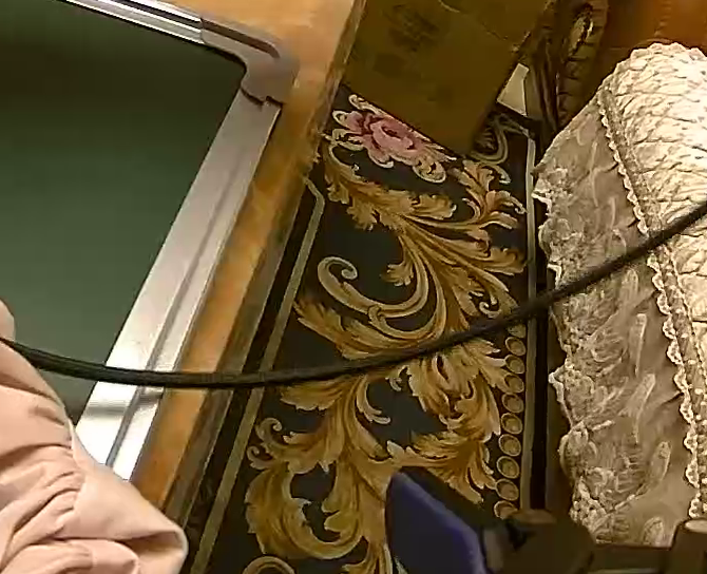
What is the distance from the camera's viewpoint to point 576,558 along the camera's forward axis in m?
0.088

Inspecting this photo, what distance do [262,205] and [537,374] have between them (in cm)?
77.0

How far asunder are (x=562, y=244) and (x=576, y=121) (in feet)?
0.651

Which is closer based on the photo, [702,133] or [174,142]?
[174,142]

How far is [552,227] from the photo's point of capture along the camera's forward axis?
91.0 centimetres

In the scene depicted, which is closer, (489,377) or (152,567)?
(152,567)

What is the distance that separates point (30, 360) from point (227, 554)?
55.1 centimetres

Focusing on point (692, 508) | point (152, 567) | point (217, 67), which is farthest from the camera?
point (692, 508)

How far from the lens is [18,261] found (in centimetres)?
18.8

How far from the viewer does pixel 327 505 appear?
28.98 inches

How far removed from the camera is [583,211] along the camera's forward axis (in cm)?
84.7

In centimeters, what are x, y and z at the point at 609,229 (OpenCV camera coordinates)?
(26.5, -5.7, 77.4)

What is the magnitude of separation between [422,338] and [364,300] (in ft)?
0.274

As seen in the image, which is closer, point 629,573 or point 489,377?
point 629,573

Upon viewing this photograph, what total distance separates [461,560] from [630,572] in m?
0.026

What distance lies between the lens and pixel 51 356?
0.166m

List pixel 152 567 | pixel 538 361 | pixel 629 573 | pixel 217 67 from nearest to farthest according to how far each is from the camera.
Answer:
pixel 629 573 < pixel 152 567 < pixel 217 67 < pixel 538 361

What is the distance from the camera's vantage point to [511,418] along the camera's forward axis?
0.896 meters

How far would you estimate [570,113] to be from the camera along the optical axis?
1.169 meters

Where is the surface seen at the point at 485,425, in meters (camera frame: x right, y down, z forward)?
(0.154, 0.156, 0.875)

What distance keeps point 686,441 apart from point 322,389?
415 mm

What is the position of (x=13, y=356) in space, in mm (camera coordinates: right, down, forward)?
(-73, 15, 158)

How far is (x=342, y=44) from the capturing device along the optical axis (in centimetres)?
36.7
